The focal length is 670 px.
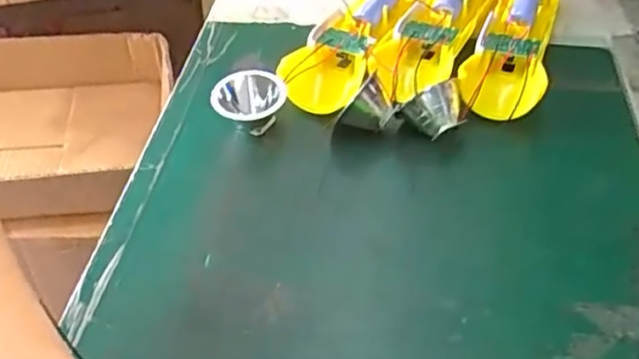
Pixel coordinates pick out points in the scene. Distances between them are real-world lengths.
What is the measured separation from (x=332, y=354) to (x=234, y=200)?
111 millimetres

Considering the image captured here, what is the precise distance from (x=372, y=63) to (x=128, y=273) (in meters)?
0.200

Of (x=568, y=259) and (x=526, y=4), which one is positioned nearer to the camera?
(x=568, y=259)

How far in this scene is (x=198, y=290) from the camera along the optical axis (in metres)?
0.328

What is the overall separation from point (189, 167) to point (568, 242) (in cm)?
21.2

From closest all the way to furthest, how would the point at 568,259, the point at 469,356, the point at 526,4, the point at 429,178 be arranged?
the point at 469,356 < the point at 568,259 < the point at 429,178 < the point at 526,4

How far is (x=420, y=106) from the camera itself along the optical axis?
0.392 m

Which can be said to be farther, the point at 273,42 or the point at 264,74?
the point at 273,42

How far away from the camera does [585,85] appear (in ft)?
1.468

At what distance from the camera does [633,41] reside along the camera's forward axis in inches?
19.31

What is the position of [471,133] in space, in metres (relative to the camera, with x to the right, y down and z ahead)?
(0.093, -0.028, 0.409)

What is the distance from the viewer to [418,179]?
383 millimetres

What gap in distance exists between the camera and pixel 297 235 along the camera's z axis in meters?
0.353

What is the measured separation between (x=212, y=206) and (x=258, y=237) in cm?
3.5

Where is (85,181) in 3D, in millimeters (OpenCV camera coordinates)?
(-213, 2, 606)

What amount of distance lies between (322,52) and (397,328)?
0.665 feet

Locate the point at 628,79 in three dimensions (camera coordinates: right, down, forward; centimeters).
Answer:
(20.7, -6.7, 45.0)

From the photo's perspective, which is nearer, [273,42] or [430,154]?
[430,154]

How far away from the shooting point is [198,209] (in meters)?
0.365

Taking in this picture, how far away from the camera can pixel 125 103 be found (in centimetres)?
77.0

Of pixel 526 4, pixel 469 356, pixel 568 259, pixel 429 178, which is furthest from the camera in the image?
pixel 526 4

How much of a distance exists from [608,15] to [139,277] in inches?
15.60

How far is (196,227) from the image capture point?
0.357 meters
